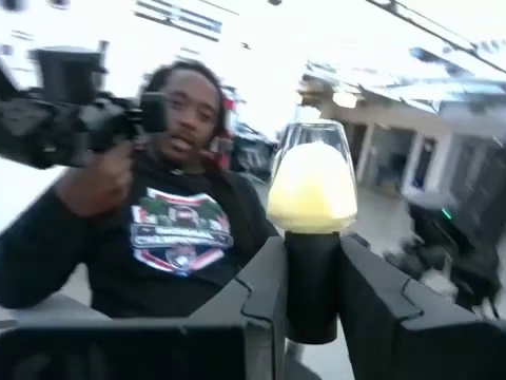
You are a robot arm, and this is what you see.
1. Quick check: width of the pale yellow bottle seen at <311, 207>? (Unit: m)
0.024 m
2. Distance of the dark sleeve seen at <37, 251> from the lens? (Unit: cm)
47.0 cm
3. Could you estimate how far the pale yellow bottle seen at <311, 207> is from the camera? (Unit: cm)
9.2 cm
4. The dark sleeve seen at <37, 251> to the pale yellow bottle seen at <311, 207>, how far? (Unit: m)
0.515 m
